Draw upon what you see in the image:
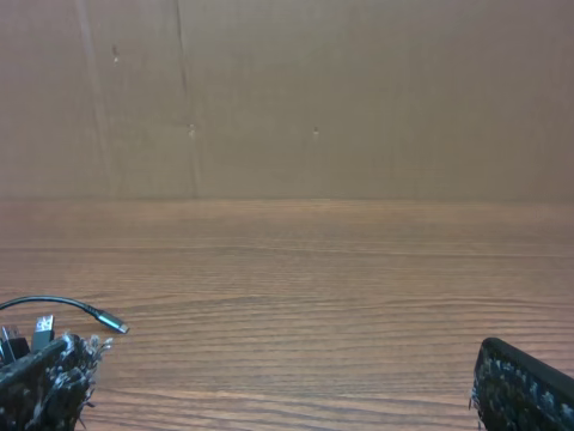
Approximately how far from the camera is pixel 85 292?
16.63 inches

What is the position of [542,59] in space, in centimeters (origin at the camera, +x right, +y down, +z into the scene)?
(35.7, -21.8, 53.5)

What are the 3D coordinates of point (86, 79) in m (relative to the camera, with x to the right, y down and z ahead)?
(-0.298, -0.202, 0.574)

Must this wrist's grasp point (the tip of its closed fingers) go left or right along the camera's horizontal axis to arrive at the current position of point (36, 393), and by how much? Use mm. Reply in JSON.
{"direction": "left", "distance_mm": 48}

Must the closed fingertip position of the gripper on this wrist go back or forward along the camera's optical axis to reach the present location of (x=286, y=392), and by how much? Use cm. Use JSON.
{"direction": "forward", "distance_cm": 20.8}

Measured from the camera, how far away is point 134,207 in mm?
623

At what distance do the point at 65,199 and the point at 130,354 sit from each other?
427 mm

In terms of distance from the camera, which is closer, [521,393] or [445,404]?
[521,393]

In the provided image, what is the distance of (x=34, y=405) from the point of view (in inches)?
2.89

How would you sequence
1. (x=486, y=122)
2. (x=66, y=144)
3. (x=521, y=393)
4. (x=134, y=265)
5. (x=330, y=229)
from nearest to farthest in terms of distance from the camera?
(x=521, y=393) → (x=134, y=265) → (x=330, y=229) → (x=486, y=122) → (x=66, y=144)

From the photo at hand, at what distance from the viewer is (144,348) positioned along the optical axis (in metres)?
0.347

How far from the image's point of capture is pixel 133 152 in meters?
0.619

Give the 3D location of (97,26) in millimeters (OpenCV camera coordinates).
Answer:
(-268, -266, 544)

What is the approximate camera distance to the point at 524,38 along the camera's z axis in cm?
52.5

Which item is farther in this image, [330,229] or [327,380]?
[330,229]

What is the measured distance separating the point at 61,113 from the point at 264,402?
54.1 cm

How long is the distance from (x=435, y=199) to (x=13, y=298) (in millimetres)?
589

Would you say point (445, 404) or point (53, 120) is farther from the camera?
point (53, 120)

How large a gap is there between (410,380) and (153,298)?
0.867ft

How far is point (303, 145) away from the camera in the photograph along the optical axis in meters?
0.603

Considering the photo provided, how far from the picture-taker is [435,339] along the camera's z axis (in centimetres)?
35.0

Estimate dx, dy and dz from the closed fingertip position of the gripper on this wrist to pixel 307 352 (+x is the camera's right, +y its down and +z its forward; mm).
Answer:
(18, 85, 244)

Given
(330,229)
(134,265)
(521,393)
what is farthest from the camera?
(330,229)

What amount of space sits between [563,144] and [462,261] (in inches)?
11.57

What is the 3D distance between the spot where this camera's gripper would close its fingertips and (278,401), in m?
0.228

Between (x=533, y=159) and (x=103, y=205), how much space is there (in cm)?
68.9

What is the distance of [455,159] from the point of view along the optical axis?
1.977ft
